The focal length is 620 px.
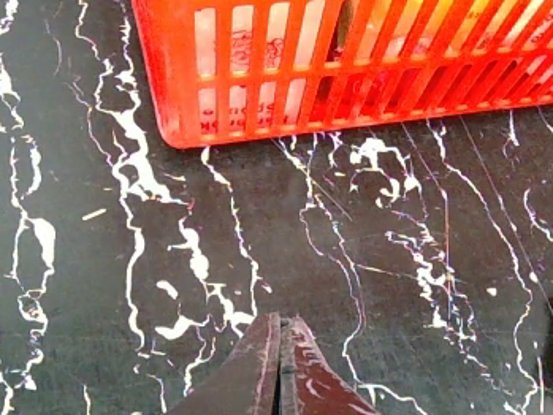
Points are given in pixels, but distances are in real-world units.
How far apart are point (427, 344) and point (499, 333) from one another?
1.58 inches

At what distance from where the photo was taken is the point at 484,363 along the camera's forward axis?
29.6cm

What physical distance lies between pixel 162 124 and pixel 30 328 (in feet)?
0.377

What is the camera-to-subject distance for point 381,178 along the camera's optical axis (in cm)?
34.6

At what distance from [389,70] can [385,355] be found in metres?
0.136

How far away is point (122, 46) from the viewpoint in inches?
14.48

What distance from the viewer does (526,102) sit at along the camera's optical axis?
0.366m

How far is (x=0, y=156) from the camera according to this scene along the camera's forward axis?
31.9 centimetres

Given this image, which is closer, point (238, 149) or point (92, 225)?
point (92, 225)

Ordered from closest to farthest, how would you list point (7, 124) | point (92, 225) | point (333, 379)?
point (333, 379) → point (92, 225) → point (7, 124)

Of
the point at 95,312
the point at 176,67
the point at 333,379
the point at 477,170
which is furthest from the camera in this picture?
the point at 477,170

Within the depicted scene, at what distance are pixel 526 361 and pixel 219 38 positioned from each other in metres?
0.211

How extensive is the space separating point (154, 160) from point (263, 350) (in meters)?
0.229

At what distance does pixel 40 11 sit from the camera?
0.373 m

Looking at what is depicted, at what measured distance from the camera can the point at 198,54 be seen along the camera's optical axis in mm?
260

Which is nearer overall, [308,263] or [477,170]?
[308,263]

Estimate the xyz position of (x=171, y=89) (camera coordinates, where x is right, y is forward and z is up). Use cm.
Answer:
(-4.6, 27.7, 5.1)

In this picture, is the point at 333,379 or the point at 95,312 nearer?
the point at 333,379

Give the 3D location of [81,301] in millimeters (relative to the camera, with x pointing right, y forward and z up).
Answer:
(-90, 285, -44)

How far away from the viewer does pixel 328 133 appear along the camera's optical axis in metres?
0.356

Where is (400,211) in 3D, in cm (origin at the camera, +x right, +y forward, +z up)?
(6.7, 33.6, -0.2)

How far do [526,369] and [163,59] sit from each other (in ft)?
0.735

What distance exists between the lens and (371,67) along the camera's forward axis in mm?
293
